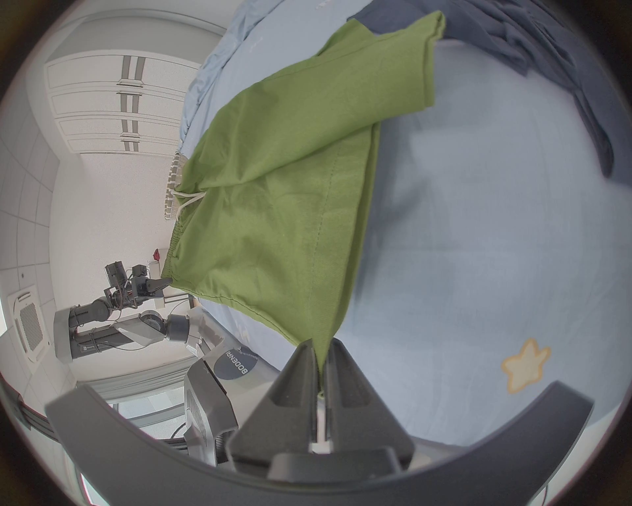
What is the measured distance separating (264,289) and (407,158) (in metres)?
0.167

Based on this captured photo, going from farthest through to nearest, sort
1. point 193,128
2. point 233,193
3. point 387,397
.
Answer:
point 193,128, point 233,193, point 387,397

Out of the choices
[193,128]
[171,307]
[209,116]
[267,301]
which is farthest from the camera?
[171,307]

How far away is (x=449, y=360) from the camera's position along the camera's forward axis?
0.079 m

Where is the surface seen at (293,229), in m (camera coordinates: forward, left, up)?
(0.141, 0.018, 0.020)

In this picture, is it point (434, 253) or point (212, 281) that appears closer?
point (434, 253)

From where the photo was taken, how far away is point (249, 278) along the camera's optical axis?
0.187 m

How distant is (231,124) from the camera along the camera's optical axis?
17.4 cm

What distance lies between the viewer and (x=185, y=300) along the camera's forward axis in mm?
2724

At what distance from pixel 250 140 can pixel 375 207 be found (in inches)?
6.01

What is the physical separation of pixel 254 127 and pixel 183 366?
3824 mm

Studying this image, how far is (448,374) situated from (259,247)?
0.648 ft

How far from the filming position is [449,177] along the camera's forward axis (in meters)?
0.077

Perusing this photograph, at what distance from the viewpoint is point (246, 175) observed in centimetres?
17.3

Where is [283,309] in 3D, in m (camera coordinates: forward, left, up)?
(0.155, 0.030, -0.052)

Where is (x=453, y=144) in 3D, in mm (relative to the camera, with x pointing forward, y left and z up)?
(72, -81, 64)

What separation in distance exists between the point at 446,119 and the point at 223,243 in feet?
0.915

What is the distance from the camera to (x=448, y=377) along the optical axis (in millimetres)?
78

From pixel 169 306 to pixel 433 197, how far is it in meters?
3.828

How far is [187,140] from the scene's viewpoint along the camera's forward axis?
28.42 inches

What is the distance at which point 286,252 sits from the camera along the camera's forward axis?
0.501ft

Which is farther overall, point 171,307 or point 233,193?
point 171,307

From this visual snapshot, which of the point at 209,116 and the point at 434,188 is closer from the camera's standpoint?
the point at 434,188
